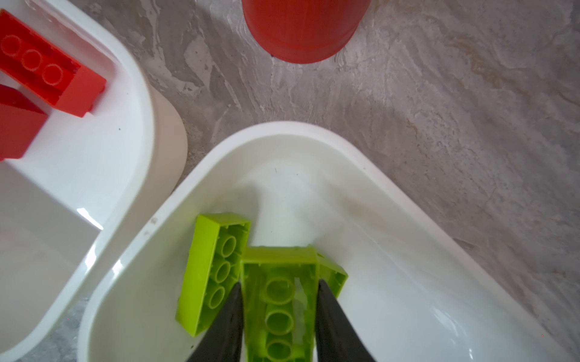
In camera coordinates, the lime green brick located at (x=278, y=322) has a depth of 8.1 centimetres.
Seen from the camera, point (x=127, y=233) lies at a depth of 9.5 centimetres.
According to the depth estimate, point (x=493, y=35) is 15.3 centimetres from the camera.
